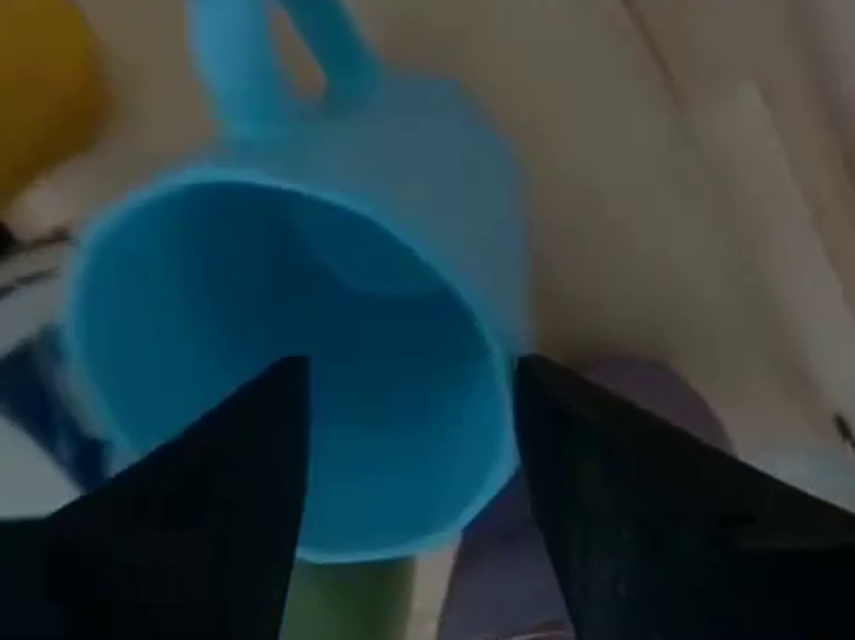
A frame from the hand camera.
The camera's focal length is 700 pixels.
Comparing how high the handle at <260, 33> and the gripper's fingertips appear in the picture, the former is higher.
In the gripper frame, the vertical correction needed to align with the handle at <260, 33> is 0.05 m up.
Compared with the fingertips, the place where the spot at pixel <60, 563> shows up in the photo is lower.
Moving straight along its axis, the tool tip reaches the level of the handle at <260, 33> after 0.02 m.
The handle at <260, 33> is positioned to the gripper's left.
